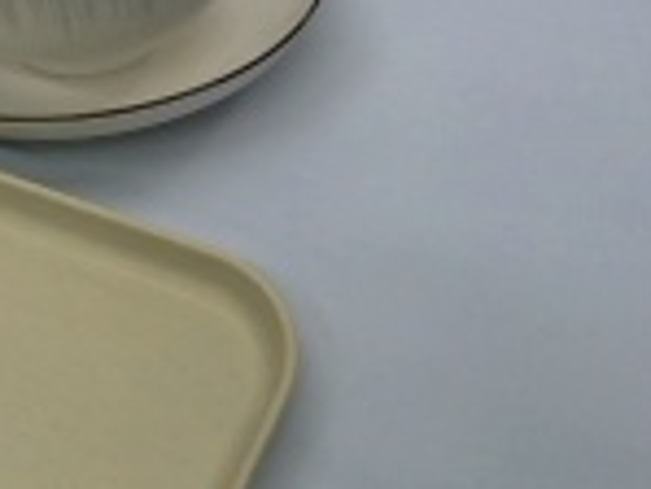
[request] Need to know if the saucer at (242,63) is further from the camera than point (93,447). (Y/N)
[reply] Y.
